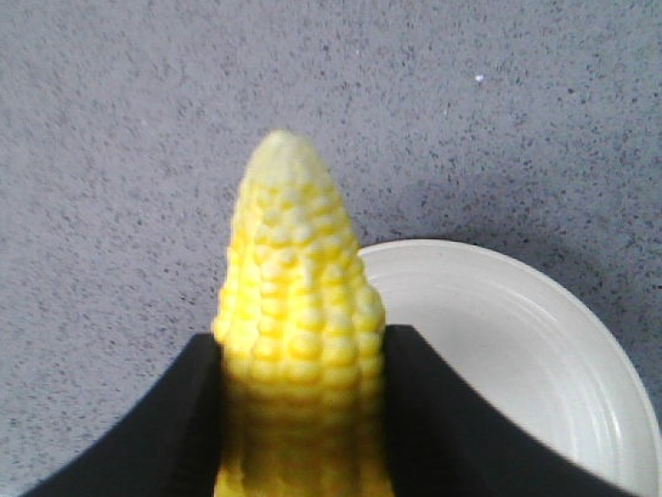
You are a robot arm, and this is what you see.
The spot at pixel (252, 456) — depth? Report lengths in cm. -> 10.6
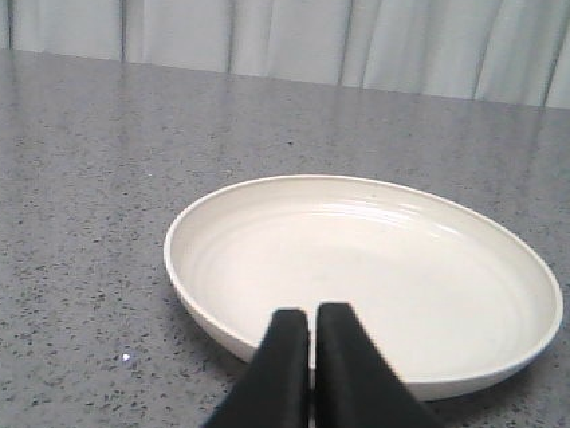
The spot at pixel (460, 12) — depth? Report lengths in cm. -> 73.2
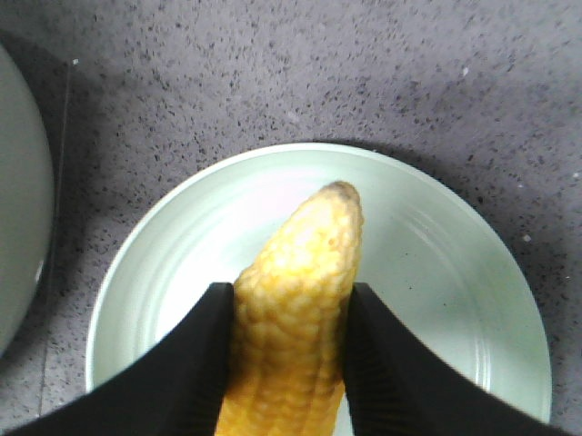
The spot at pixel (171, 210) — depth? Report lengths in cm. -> 20.1
